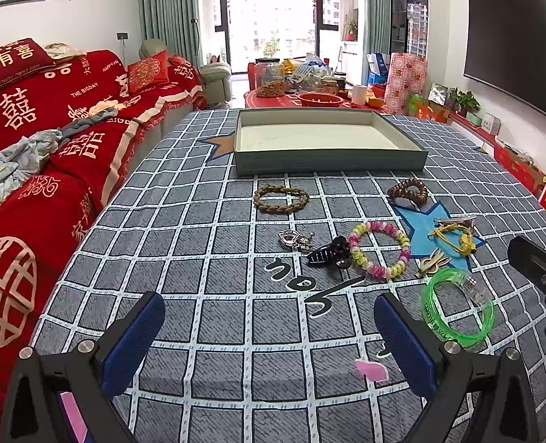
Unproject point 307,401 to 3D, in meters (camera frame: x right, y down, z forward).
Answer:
(0.022, 0.111, 0.124)

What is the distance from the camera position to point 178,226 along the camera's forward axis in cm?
25.3

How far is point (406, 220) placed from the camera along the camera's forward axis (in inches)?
9.91

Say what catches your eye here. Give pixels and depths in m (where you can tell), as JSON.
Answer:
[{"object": "brown braided bracelet", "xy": [280, 198]}, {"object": "green bangle", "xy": [458, 309]}, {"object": "yellow cord tie", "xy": [453, 238]}, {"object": "pink-and-yellow bead bracelet", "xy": [379, 244]}, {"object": "dark wooden bead bracelet", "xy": [408, 190]}, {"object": "empty grey tray", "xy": [326, 163], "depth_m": 0.324}]

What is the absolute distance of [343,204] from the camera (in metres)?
0.275

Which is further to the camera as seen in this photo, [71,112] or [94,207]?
[71,112]

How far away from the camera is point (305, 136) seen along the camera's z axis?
0.426 metres

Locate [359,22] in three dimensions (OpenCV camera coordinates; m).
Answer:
(1.268, -2.875, 2.605)

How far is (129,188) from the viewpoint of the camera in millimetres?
313

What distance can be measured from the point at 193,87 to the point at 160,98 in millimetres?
657

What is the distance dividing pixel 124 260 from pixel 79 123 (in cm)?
126.5

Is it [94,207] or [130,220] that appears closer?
[130,220]

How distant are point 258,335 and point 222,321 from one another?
0.029 m

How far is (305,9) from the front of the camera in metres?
3.346

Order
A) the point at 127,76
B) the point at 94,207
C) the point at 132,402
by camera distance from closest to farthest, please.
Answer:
the point at 132,402 < the point at 94,207 < the point at 127,76

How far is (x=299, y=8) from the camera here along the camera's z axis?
332.8cm

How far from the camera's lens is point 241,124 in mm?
474

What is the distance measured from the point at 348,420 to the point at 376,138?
0.453 m
